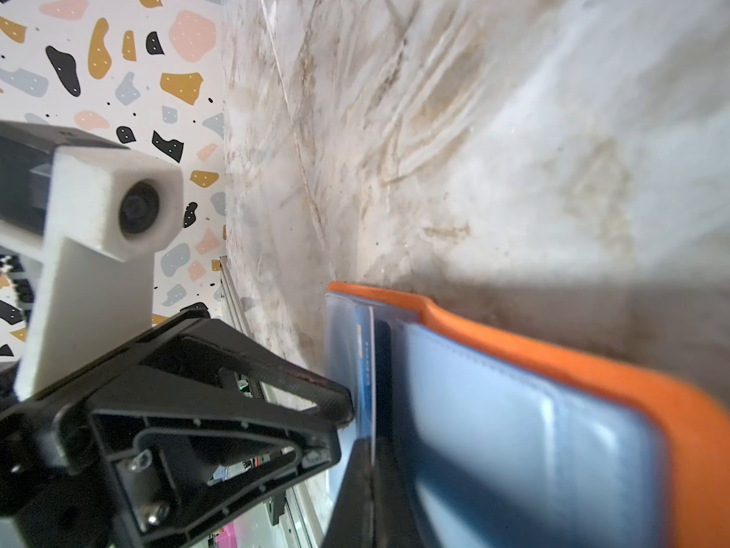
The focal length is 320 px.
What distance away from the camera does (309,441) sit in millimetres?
113

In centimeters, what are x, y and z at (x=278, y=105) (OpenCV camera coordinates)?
(-6.0, -10.8, 22.1)

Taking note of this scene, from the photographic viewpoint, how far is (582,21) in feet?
0.187

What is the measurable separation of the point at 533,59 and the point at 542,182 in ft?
0.079

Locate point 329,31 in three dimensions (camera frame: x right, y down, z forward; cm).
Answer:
(-1.6, -10.3, 14.5)

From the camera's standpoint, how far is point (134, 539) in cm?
11.4

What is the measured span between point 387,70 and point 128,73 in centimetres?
50.0

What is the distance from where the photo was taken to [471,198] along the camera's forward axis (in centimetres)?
8.2

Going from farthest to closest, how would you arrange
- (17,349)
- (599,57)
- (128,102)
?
(17,349) > (128,102) > (599,57)

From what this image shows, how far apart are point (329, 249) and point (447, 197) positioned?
8.5cm

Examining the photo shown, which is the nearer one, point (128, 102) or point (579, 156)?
point (579, 156)

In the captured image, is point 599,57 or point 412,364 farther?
point 412,364

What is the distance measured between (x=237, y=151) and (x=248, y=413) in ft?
1.080

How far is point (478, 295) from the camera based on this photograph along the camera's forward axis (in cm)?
8.3

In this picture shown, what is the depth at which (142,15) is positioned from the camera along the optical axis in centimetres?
42.2

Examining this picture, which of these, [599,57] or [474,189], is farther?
[474,189]

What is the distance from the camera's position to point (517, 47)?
0.224 feet

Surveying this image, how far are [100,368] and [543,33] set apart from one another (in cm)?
16.5

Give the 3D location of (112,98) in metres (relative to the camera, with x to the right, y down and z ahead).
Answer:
(-0.341, -0.223, 0.442)

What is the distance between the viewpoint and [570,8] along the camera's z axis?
2.31 inches

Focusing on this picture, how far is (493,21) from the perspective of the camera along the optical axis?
0.073m

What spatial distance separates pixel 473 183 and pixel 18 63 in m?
0.584

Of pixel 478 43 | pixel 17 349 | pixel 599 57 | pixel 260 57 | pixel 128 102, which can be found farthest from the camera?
pixel 17 349
